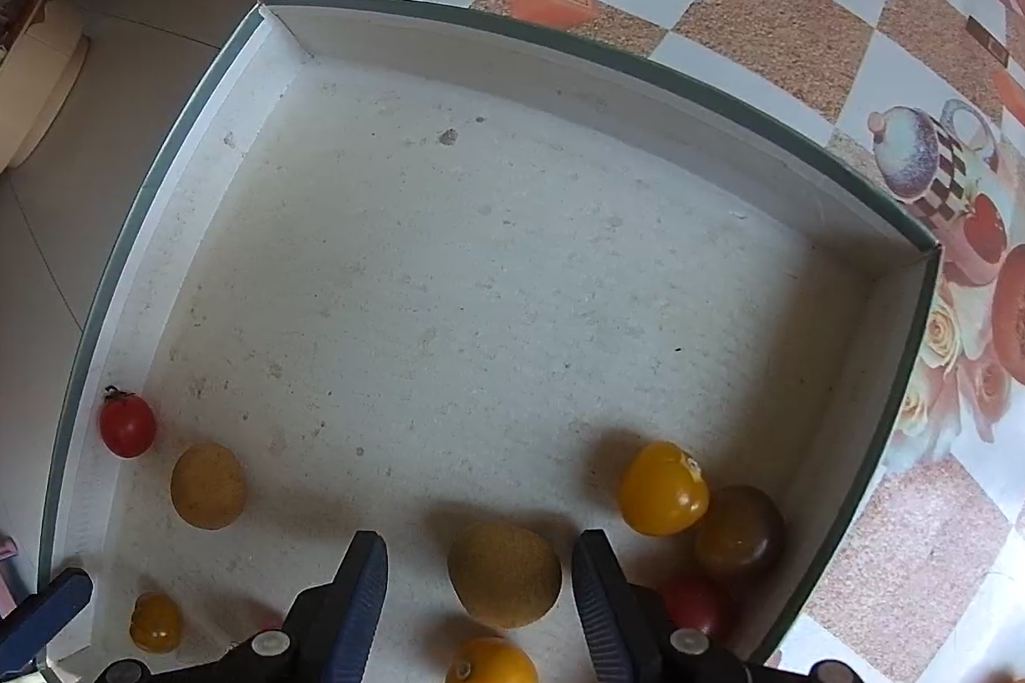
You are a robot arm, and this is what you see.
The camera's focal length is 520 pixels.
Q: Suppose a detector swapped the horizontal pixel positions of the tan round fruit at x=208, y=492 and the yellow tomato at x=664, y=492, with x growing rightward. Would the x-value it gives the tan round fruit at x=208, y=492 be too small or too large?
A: too large
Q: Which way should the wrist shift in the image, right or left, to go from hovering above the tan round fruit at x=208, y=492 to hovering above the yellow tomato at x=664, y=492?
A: right
